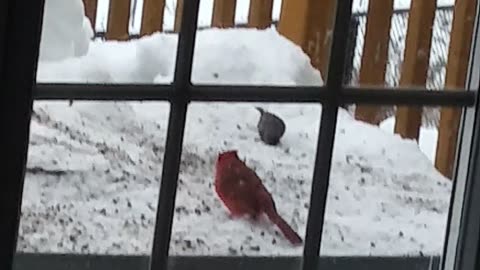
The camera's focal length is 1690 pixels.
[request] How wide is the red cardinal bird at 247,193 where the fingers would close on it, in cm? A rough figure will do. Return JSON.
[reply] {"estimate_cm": 7}
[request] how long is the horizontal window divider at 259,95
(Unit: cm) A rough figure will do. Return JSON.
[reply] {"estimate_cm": 73}
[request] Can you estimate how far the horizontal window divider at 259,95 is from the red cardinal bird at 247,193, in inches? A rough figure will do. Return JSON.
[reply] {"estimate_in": 7}
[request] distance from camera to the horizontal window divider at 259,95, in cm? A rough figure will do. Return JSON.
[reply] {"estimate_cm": 283}
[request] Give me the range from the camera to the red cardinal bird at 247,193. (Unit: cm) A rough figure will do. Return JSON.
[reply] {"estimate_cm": 287}
